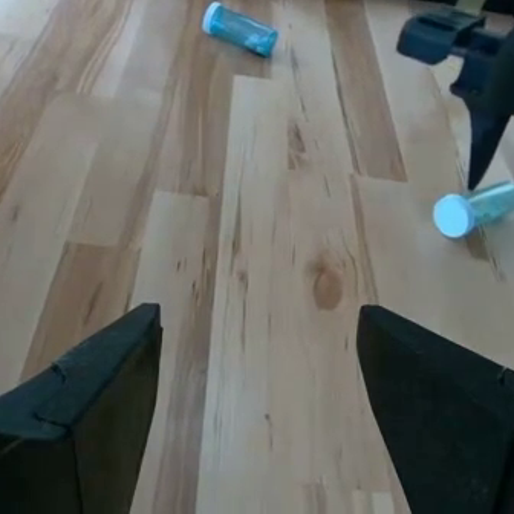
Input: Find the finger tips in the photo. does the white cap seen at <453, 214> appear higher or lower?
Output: The white cap seen at <453, 214> is higher in the photo.
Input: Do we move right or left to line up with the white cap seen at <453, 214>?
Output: That's right.
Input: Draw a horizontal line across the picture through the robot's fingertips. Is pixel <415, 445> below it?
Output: Yes.
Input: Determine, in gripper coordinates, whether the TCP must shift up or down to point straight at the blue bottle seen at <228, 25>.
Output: To aim directly at the blue bottle seen at <228, 25>, the end effector must shift, in its own frame, up.
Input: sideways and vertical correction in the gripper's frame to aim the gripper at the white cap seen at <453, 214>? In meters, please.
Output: In the gripper's frame, pointing the fingers straight at the white cap seen at <453, 214> calls for a shift of 0.137 meters right and 0.036 meters down.
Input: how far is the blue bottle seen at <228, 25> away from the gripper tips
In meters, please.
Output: Around 0.379 meters to the blue bottle seen at <228, 25>.
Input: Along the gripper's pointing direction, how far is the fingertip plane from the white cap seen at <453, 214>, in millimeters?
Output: About 208 millimeters, forward only.
